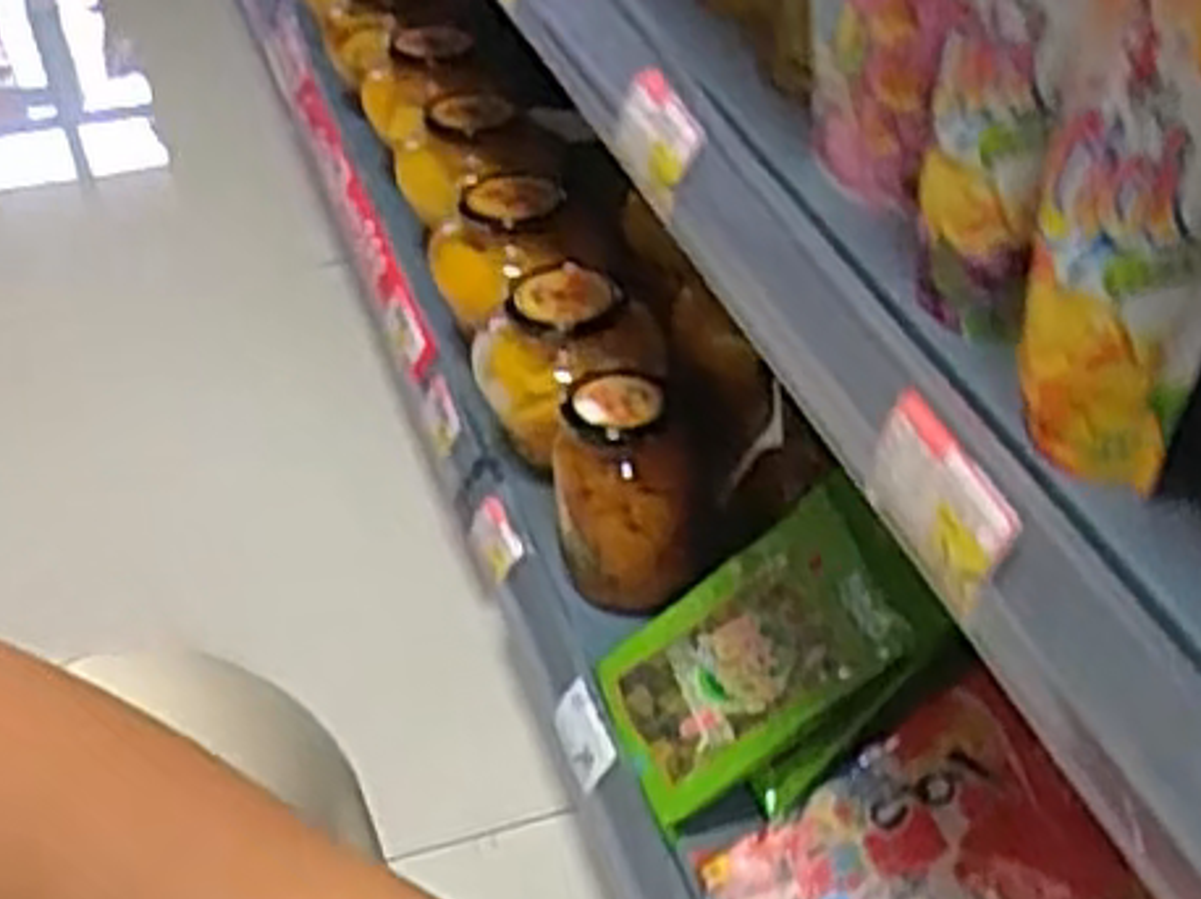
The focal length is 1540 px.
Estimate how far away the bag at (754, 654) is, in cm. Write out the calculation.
Opposite edges: (620, 754), (869, 557)
Actual size: about 17.9 cm
Size in the image = sqrt((869 - 620)^2 + (754 - 557)^2) = 318 px
Distance from the camera = focal length * actual size / size in the image = 1540 * 17.9 / 318 = 86.7 cm
